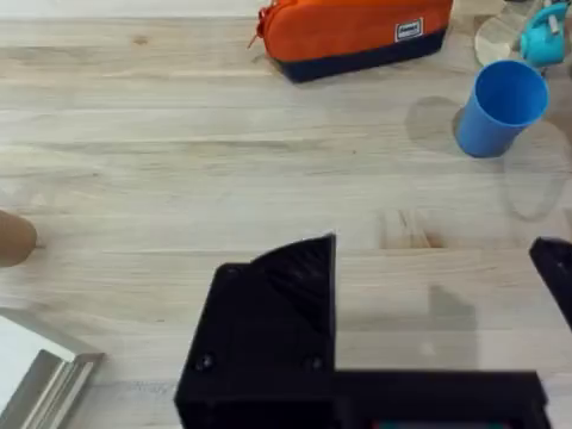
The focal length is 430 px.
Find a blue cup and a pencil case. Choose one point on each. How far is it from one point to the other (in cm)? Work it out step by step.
Blue cup: pixel (505, 106), depth ≈ 50.1 cm
Pencil case: pixel (329, 37), depth ≈ 50.5 cm
Difference in the image plane ≈ 21.9 cm
Depth difference = 50.5 − 50.1 = 0.4 cm
Distance = √(difference in the image plane² + depth difference²) = √(21.9² + 0.4²) = 21.9 cm
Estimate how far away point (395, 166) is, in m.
0.53
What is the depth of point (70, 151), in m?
0.54
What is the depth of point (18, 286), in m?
0.49
